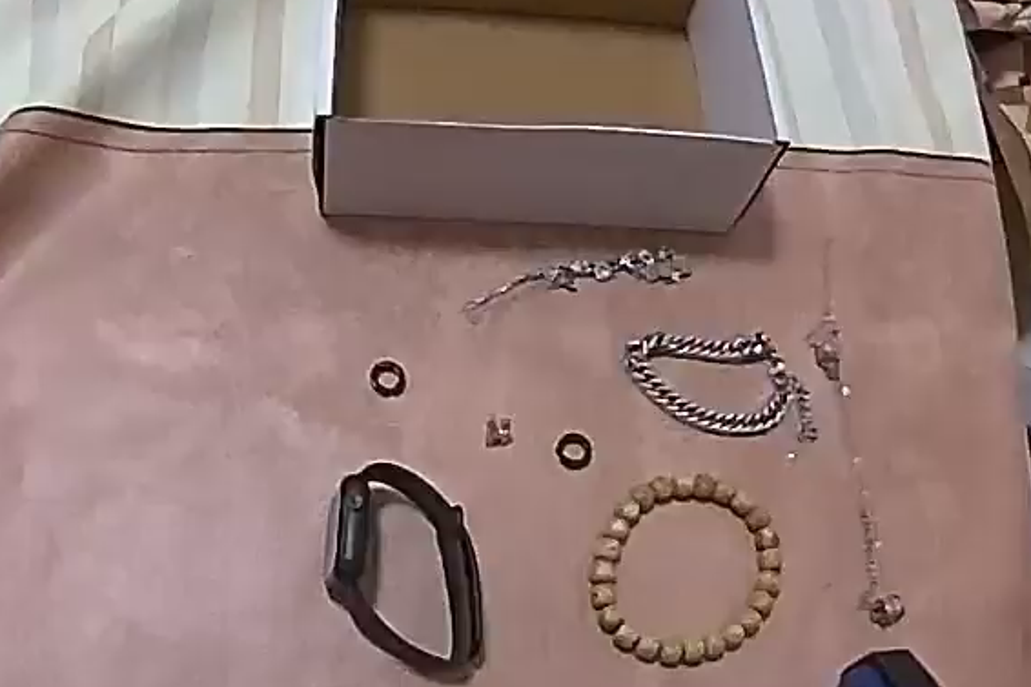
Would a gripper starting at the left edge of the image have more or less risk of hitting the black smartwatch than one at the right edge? More
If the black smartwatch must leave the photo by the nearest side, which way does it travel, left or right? Left
